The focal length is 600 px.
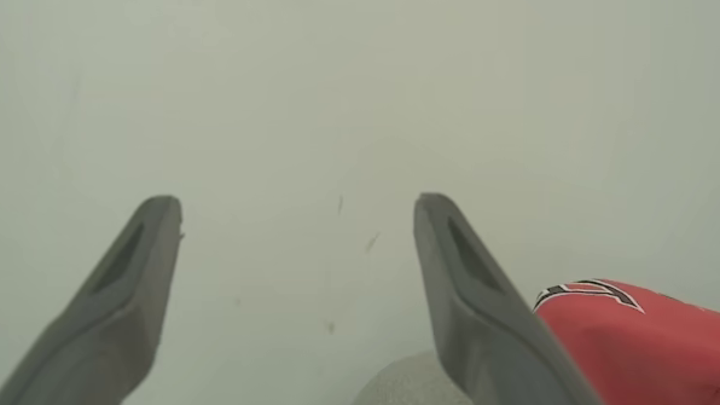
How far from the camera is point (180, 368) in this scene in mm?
559

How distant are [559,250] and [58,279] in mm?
465

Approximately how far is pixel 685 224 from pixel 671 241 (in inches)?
0.79

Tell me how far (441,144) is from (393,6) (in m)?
0.12

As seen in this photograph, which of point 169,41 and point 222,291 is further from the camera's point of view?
point 222,291

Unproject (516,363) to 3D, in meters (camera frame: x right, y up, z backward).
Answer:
(0.020, -0.021, -0.076)

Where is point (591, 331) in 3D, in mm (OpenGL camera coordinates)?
(95, -53, -245)

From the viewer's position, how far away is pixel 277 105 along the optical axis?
1.594 ft

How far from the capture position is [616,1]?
0.48 metres

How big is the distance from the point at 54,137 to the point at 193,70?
0.13 metres

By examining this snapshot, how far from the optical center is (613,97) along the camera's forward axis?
1.678 ft

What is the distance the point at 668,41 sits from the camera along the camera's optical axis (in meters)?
0.50

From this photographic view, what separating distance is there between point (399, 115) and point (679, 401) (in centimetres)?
32.7

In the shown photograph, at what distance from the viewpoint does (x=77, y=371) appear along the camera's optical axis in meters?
0.07

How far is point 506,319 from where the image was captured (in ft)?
0.27

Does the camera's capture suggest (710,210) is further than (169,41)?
Yes

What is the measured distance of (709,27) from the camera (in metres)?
0.50

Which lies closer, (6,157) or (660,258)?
(6,157)

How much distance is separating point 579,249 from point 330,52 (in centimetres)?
29.5

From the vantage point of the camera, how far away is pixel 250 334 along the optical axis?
55.4 cm

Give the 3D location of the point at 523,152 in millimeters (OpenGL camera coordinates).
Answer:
(144, 44, -521)
